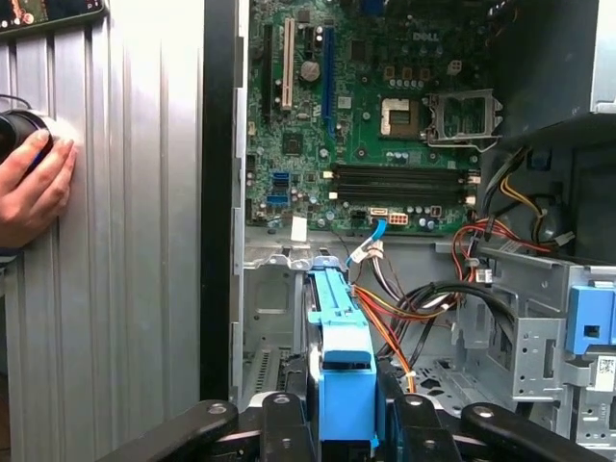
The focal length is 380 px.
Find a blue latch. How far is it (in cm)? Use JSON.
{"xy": [591, 326], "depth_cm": 26.4}
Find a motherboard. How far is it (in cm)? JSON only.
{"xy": [372, 106], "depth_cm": 40.0}
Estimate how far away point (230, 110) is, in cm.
23.9
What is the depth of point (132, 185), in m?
0.415
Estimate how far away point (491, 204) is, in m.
0.418
